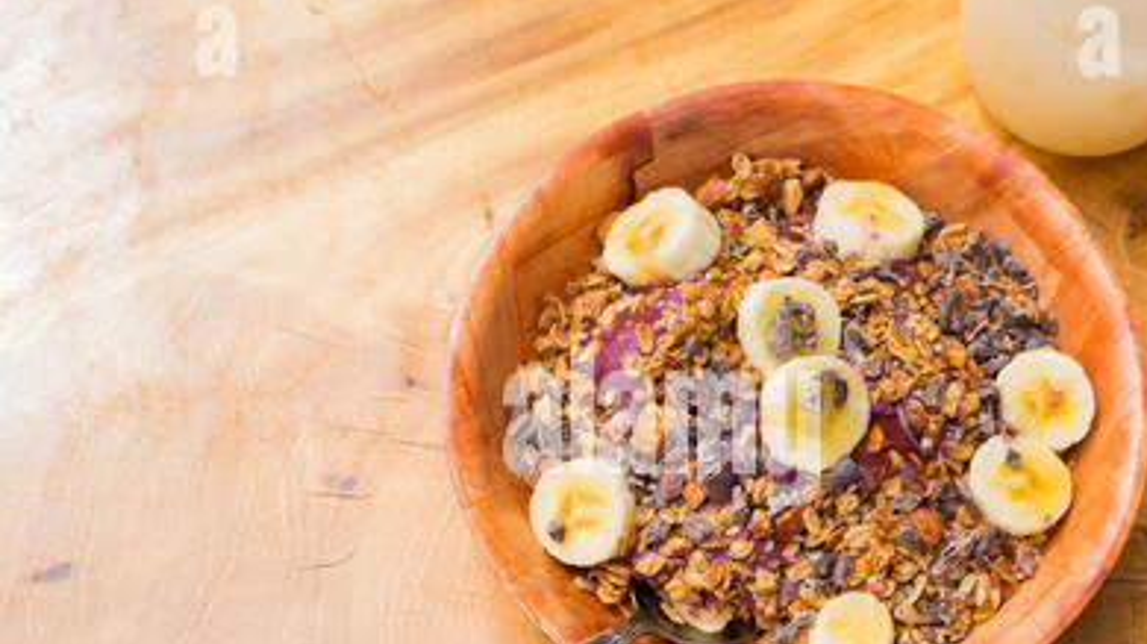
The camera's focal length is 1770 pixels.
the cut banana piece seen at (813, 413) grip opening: 0.029 meters
